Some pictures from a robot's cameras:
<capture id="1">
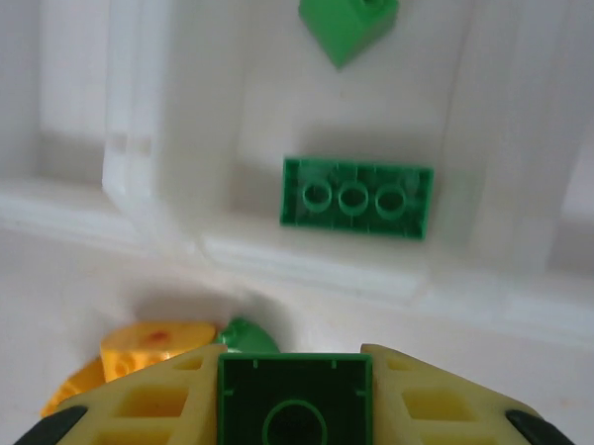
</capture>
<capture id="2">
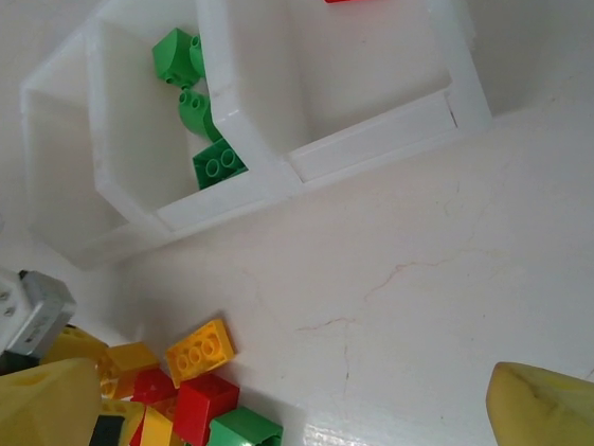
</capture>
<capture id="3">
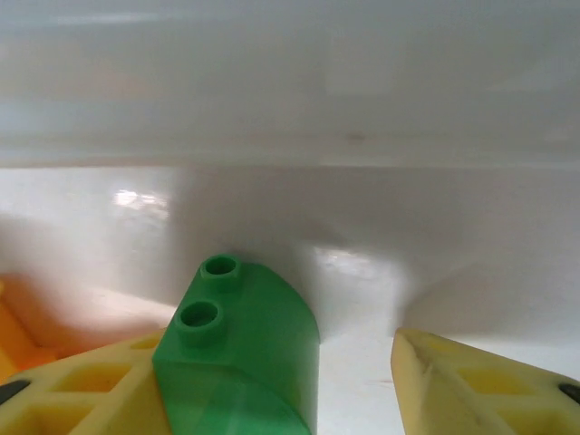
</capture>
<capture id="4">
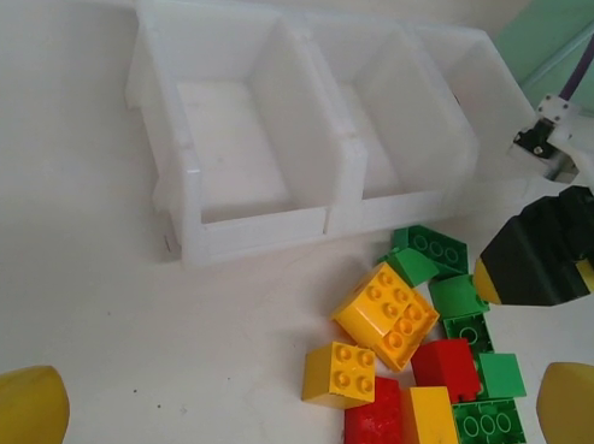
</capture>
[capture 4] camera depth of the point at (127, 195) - 32 centimetres
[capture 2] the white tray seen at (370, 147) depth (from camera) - 22 centimetres
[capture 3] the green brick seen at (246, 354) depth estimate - 7 centimetres
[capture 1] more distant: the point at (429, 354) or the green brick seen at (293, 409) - the point at (429, 354)
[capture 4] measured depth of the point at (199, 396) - 28 centimetres
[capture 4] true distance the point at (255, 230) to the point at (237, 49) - 16 centimetres
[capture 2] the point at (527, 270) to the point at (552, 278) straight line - 1 centimetre
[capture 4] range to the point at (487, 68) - 49 centimetres
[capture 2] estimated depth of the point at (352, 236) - 27 centimetres
